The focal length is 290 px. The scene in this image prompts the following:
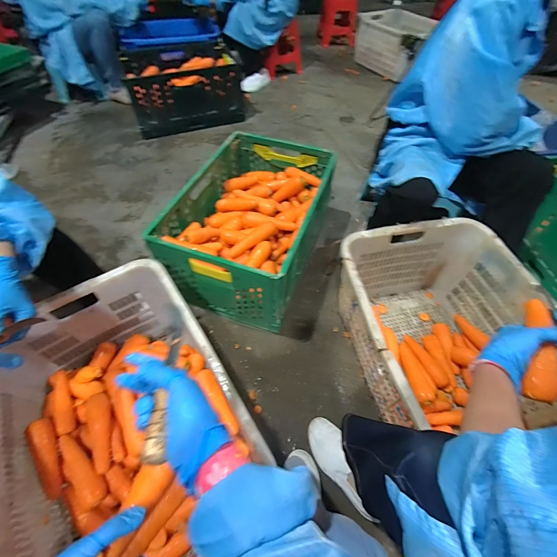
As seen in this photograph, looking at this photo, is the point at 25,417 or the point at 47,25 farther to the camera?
the point at 47,25

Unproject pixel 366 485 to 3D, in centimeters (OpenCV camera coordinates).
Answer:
(16.4, 38.8, 55.4)

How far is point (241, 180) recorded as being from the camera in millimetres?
1107

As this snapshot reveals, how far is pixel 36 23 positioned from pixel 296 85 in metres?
1.585

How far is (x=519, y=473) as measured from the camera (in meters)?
0.235

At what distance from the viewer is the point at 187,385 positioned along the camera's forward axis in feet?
1.044

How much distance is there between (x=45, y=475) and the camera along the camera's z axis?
24.38 inches

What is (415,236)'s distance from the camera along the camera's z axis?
2.797 feet

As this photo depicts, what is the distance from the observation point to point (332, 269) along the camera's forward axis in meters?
1.102

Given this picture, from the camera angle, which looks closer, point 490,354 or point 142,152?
point 490,354

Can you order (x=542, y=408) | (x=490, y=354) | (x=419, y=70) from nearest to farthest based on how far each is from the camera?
(x=490, y=354) < (x=542, y=408) < (x=419, y=70)

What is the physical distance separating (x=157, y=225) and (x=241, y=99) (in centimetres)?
135.6

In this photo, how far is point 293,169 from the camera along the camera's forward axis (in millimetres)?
1123

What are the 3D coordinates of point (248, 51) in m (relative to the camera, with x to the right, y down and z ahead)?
(-0.206, -1.559, 2.016)

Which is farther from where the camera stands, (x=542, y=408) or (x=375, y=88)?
(x=375, y=88)

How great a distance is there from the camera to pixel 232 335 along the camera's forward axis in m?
0.925

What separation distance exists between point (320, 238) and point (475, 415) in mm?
878

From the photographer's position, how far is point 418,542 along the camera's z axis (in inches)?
13.66

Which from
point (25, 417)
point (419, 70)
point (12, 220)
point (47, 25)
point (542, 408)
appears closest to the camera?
point (12, 220)

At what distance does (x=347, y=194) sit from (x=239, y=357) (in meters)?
0.897

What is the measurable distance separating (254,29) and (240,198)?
1.609 m

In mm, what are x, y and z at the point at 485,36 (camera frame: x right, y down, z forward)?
(490, -575, 701)

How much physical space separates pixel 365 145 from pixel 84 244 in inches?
59.95
